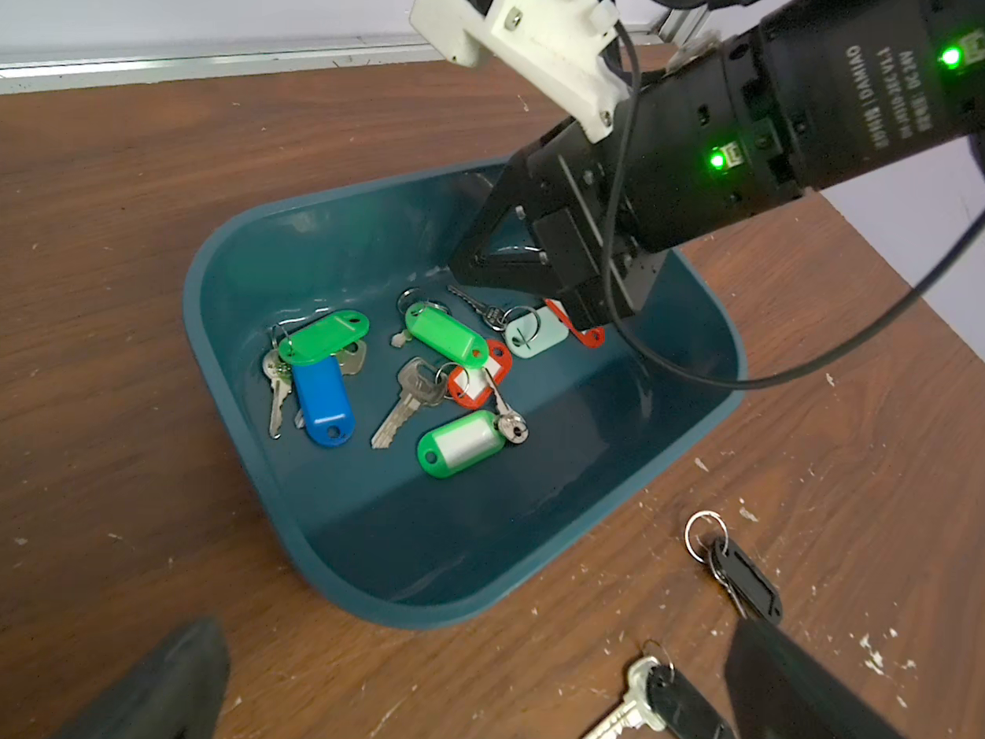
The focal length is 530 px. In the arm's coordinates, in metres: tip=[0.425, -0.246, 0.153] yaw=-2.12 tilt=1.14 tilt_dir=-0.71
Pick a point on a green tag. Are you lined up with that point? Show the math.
Green tag: at (467, 440)
Where the gripper would land, going straight down: (345, 695)
Gap right in the image ~ 0.045 m
Gap up in the image ~ 0.099 m
Image right, in the arm's axes = (cos(yaw), sin(yaw)) = (cos(-2.12), sin(-2.12)) = (-0.522, -0.853)
Image up, in the arm's axes = (-sin(yaw), cos(yaw)) = (0.853, -0.522)
Move = gap right * image right + gap up * image up = 0.045 * (-0.522, -0.853) + 0.099 * (0.853, -0.522) = (0.061, -0.090) m
Target = tip + move = (0.425, -0.246) + (0.061, -0.090) = (0.486, -0.336) m
Distance to move = sqrt(0.061**2 + (-0.090)**2) = 0.109 m
Lined up (within 0.02 m)? 0.109 >= 0.02, so no
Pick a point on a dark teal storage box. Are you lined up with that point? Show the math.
Dark teal storage box: at (415, 548)
Where the gripper would land, going straight down: (345, 695)
Gap right in the image ~ 0.023 m
Gap up in the image ~ 0.051 m
Image right, in the arm's axes = (cos(yaw), sin(yaw)) = (cos(-2.12), sin(-2.12)) = (-0.522, -0.853)
Image up, in the arm's axes = (-sin(yaw), cos(yaw)) = (0.853, -0.522)
Move = gap right * image right + gap up * image up = 0.023 * (-0.522, -0.853) + 0.051 * (0.853, -0.522) = (0.031, -0.046) m
Target = tip + move = (0.425, -0.246) + (0.031, -0.046) = (0.456, -0.292) m
Distance to move = sqrt(0.031**2 + (-0.046)**2) = 0.055 m
Lined up (within 0.02 m)? 0.055 >= 0.02, so no
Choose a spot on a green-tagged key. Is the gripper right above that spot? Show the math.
Green-tagged key: at (310, 345)
Where the gripper would land, going straight down: (345, 695)
Gap right in the image ~ -0.038 m
Gap up in the image ~ 0.131 m
Image right, in the arm's axes = (cos(yaw), sin(yaw)) = (cos(-2.12), sin(-2.12)) = (-0.522, -0.853)
Image up, in the arm's axes = (-sin(yaw), cos(yaw)) = (0.853, -0.522)
Move = gap right * image right + gap up * image up = -0.038 * (-0.522, -0.853) + 0.131 * (0.853, -0.522) = (0.132, -0.036) m
Target = tip + move = (0.425, -0.246) + (0.132, -0.036) = (0.557, -0.282) m
Distance to move = sqrt(0.132**2 + (-0.036)**2) = 0.137 m
Lined up (within 0.02 m)? 0.137 >= 0.02, so no
